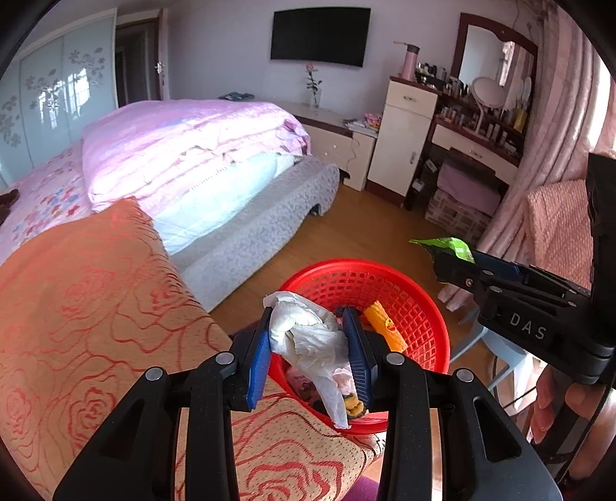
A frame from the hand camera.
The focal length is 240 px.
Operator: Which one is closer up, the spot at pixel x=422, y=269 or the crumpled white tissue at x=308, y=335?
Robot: the crumpled white tissue at x=308, y=335
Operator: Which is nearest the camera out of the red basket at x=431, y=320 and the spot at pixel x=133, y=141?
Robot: the red basket at x=431, y=320
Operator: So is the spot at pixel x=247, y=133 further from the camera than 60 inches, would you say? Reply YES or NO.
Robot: NO
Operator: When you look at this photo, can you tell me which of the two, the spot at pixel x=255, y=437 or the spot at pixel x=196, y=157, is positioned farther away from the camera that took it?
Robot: the spot at pixel x=196, y=157
